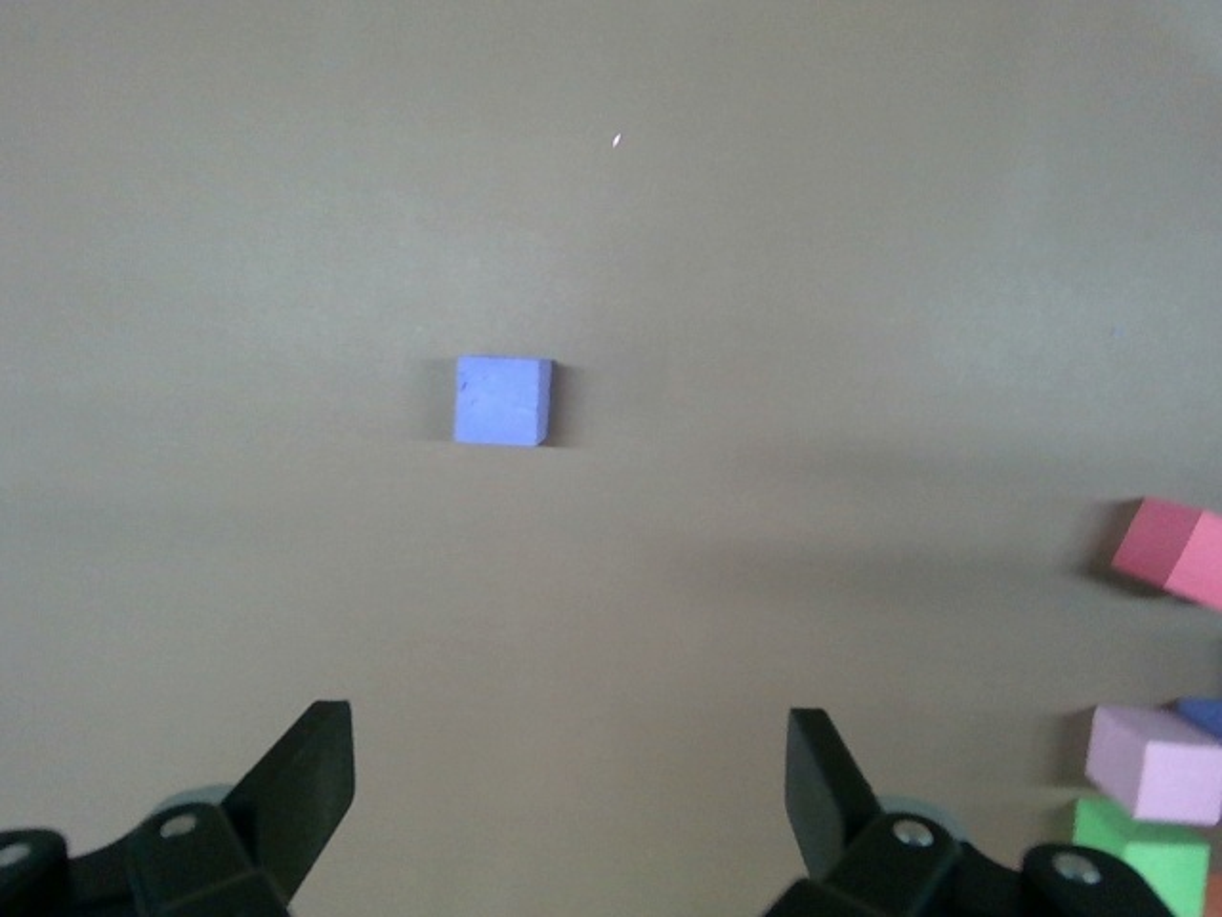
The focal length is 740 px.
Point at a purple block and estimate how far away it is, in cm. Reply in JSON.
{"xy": [1152, 759], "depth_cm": 54.1}
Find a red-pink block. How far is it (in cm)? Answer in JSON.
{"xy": [1173, 543], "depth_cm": 52.4}
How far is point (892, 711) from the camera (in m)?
0.60
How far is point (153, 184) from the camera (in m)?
0.57
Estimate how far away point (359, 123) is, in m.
0.56
